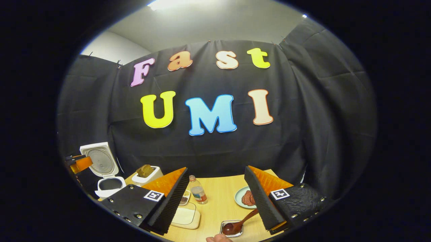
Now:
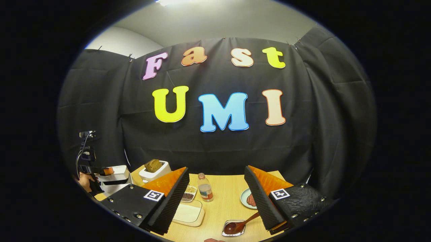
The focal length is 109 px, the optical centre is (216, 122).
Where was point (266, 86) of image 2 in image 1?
[251, 87]
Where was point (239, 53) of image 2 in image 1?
[224, 55]
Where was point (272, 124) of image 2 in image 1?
[260, 124]
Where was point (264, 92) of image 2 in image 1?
[249, 93]
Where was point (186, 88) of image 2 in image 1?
[173, 93]
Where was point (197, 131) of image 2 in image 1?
[186, 135]
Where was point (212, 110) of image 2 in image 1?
[199, 114]
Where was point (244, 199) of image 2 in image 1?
[239, 199]
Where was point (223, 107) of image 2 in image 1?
[210, 109]
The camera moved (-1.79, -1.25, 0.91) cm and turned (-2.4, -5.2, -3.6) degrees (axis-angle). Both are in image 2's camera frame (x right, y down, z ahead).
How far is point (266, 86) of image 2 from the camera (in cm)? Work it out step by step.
Same point in image 1: (251, 87)
Lens distortion: too large to triangulate
Depth: about 75.1 cm
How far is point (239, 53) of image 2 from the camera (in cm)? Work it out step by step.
Same point in image 1: (224, 55)
Lens distortion: too large to triangulate
Depth: about 77.2 cm
